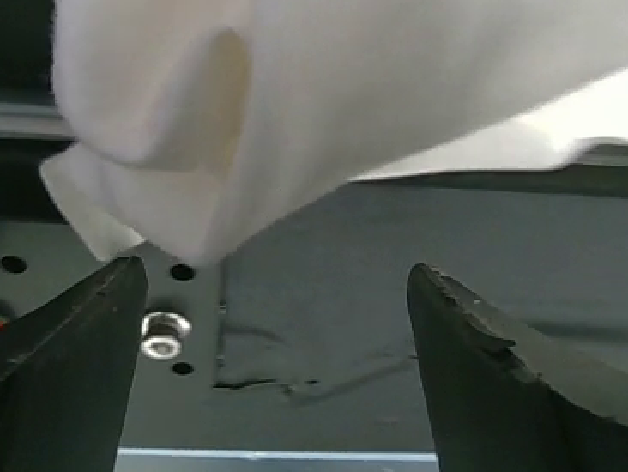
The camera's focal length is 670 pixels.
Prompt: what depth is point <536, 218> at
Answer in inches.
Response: Around 6.7 in

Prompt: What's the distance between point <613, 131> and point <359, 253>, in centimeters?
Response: Around 6.8 cm

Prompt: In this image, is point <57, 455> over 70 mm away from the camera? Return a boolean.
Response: True

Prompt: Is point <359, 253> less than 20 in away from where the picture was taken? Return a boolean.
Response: True

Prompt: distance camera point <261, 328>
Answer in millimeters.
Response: Around 191 mm

